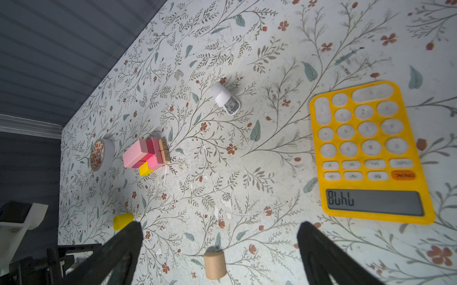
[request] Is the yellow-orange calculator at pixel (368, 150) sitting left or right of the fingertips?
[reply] right
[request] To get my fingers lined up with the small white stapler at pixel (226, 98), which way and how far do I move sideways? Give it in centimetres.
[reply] 1 centimetre to the right
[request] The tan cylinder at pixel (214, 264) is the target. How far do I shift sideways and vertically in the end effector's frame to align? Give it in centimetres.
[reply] left 1 centimetre and down 18 centimetres
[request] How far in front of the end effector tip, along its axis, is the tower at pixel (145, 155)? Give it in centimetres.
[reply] approx. 21 centimetres
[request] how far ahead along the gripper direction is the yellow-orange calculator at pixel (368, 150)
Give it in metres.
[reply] approx. 0.09 metres
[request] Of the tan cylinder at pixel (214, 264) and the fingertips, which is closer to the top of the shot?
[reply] the fingertips
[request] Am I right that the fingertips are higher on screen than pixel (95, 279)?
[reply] yes
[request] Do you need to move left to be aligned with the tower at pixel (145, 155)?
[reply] yes
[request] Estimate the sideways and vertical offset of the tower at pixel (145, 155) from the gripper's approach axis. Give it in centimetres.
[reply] left 15 centimetres, down 9 centimetres
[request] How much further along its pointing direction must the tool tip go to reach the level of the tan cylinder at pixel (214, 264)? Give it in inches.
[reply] approx. 3 inches
